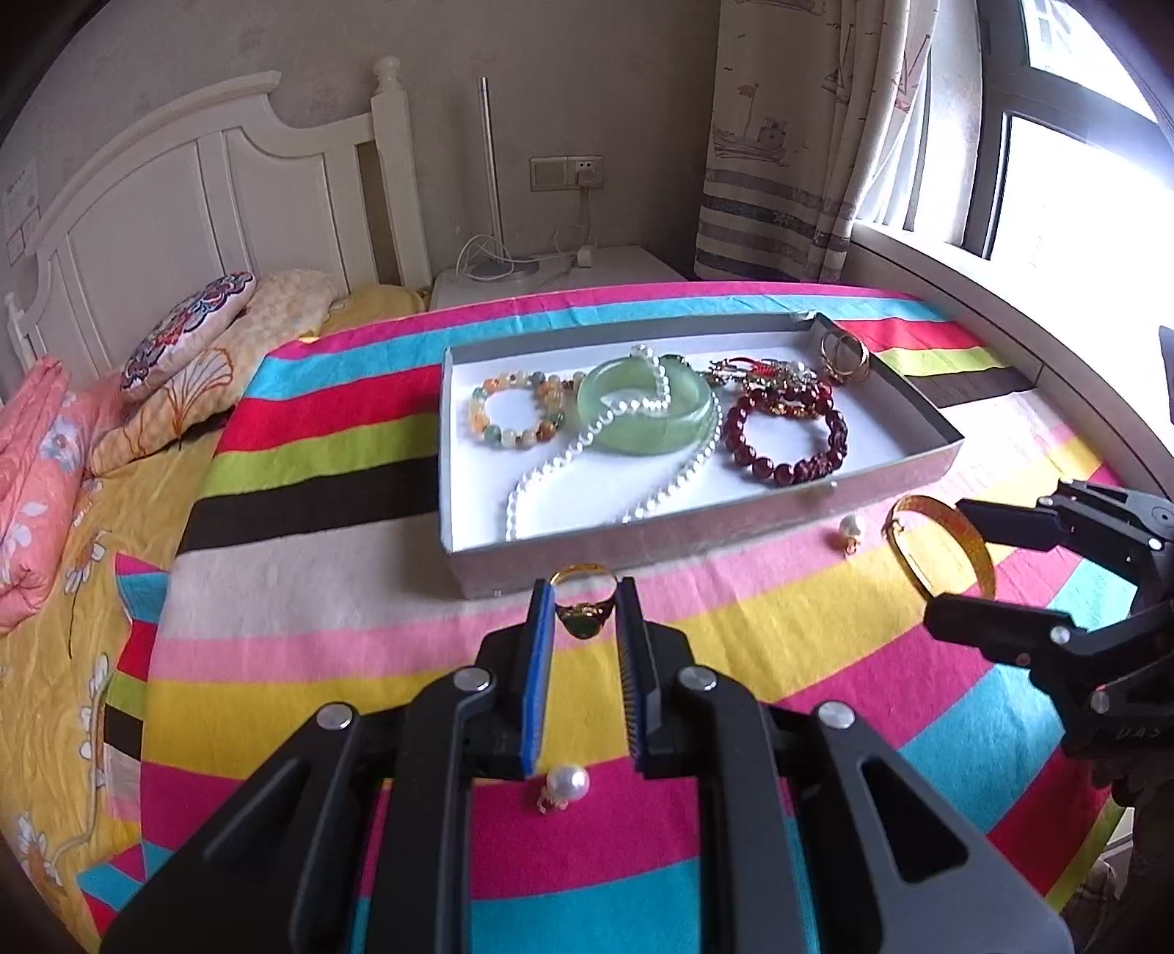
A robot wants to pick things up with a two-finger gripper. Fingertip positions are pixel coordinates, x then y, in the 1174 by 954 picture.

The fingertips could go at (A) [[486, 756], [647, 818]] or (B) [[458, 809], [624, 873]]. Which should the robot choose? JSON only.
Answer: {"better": "A", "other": "misses"}

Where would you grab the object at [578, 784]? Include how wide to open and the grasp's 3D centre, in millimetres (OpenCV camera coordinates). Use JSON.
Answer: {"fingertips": [[518, 768], [613, 811]], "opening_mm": 35, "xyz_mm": [-7, 100, 123]}

